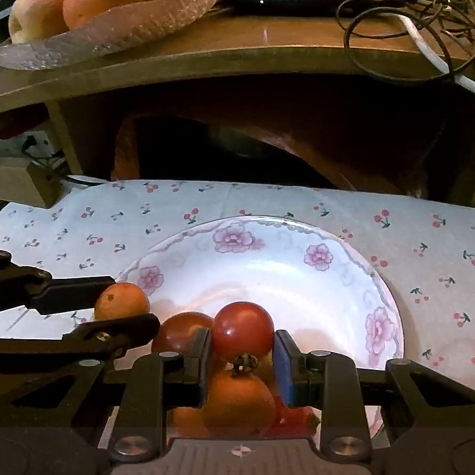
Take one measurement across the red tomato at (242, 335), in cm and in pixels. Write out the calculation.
Physical size: about 2.0 cm
Endpoints: (240, 302), (244, 354)
Size in the image = sqrt((244 - 240)^2 + (354 - 302)^2) = 52 px
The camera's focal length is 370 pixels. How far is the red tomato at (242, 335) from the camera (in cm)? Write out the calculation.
Depth = focal length * physical size / size in the image = 370 * 2.0 / 52 = 14.2 cm
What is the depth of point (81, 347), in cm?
13.1
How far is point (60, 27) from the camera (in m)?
0.246
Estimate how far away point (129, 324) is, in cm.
16.9
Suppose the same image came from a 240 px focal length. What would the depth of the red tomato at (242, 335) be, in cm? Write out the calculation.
Depth = focal length * physical size / size in the image = 240 * 2.0 / 52 = 9.2 cm
